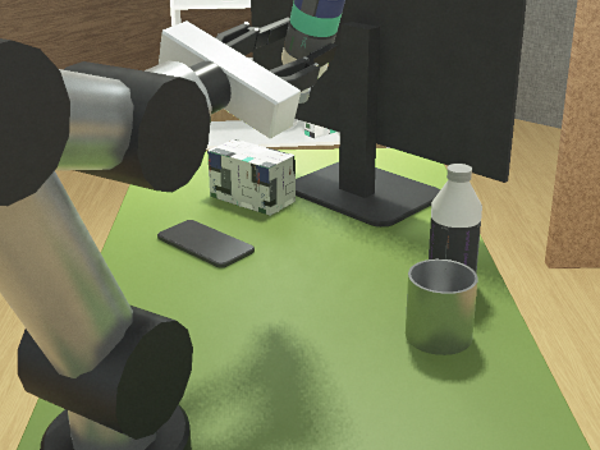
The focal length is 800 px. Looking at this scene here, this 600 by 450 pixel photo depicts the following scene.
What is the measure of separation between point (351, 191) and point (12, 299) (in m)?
0.760

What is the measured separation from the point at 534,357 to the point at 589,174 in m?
1.516

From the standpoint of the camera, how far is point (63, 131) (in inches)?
20.82

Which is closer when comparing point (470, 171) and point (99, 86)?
point (99, 86)

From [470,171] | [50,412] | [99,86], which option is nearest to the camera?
[99,86]

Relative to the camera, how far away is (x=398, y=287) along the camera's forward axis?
1045 mm

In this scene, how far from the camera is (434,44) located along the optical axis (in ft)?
3.653

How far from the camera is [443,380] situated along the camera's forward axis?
870 mm

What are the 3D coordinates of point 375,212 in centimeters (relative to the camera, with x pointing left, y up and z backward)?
(-11.5, 1.9, -122.3)

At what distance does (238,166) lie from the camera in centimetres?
124.2

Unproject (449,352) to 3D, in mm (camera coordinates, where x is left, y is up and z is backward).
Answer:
(-168, -143, -909)

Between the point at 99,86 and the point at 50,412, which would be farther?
the point at 50,412

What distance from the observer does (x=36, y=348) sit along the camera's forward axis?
0.685 meters

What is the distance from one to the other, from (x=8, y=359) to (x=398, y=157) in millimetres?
1169

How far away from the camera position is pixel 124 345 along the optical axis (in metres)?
0.656

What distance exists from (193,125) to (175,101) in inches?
1.46

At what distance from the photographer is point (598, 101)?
2.186 metres

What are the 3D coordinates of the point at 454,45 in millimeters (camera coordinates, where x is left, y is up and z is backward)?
(-213, 247, -1090)

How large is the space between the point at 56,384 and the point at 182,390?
0.365 ft

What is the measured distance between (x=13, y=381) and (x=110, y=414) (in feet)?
4.659

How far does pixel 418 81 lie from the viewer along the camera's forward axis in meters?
1.154

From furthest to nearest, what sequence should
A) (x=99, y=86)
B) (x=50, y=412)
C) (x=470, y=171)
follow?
(x=470, y=171) > (x=50, y=412) > (x=99, y=86)
